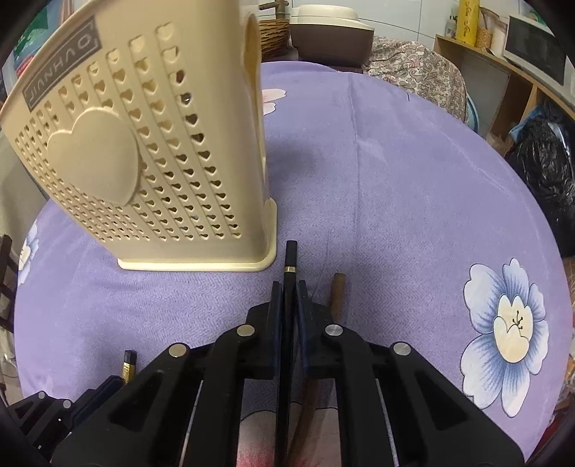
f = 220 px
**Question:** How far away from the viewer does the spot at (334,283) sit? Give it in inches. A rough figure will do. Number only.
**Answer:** 5

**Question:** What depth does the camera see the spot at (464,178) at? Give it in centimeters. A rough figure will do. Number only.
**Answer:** 18

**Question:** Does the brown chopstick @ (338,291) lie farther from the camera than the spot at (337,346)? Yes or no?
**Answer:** yes

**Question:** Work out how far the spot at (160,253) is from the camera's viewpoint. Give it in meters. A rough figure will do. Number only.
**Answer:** 0.12

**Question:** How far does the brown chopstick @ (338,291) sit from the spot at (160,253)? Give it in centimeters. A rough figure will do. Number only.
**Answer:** 11

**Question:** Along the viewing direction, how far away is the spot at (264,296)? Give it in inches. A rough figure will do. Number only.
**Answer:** 5

